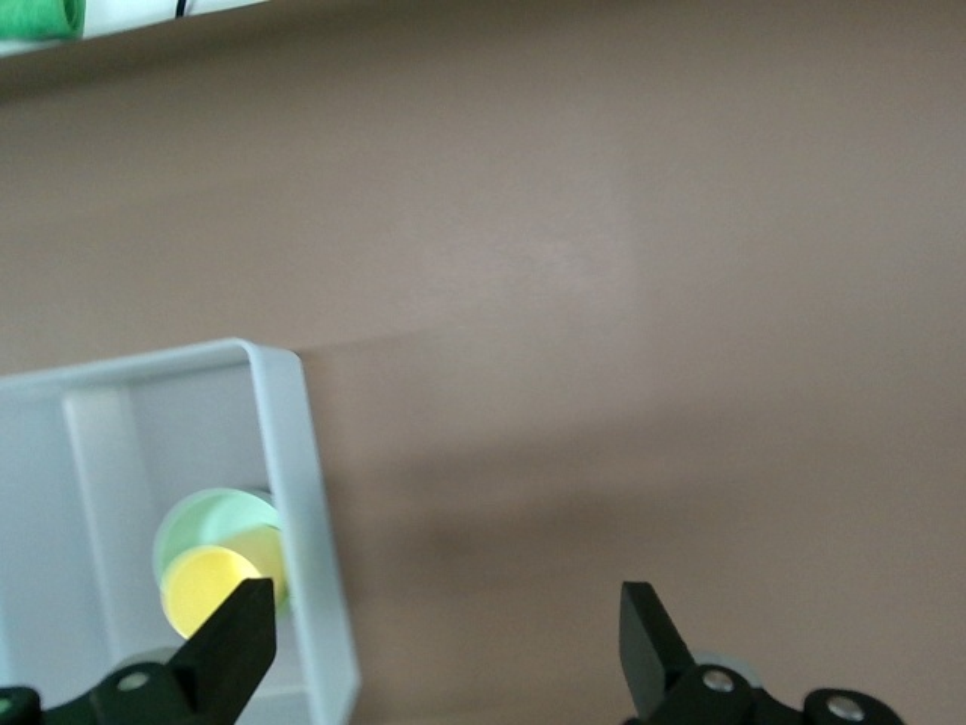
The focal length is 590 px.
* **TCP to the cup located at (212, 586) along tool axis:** 25.0 centimeters
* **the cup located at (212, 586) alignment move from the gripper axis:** 19.1 centimeters to the left, 11.9 centimeters down
